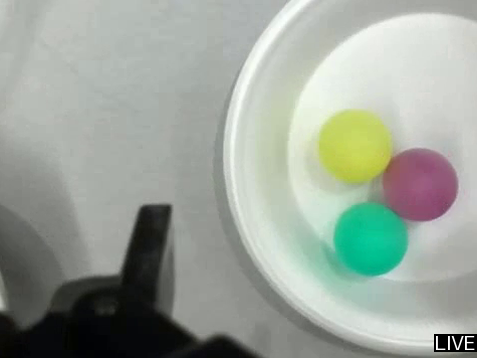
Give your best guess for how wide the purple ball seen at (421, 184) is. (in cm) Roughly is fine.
4 centimetres, roughly.

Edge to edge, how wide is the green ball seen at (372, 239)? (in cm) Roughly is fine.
Around 4 centimetres across.

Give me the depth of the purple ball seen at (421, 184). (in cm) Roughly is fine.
I'd say 38 centimetres.

